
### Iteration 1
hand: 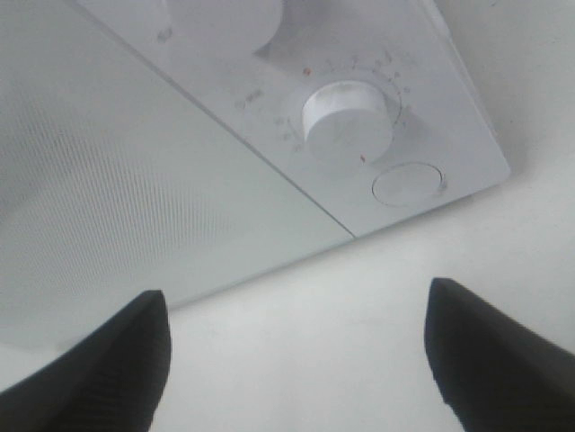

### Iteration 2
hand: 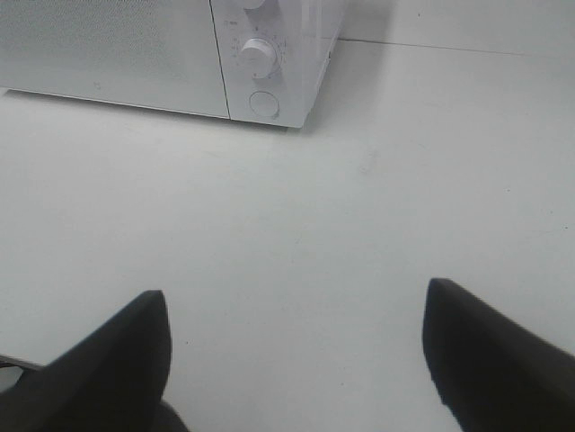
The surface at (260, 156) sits 524 millimetres from the camera.
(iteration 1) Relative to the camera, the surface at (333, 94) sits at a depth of 180 millimetres.
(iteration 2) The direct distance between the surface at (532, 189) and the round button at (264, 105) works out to 308 millimetres.
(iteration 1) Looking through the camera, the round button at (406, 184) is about 230 millimetres away.
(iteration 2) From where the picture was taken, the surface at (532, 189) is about 487 millimetres away.
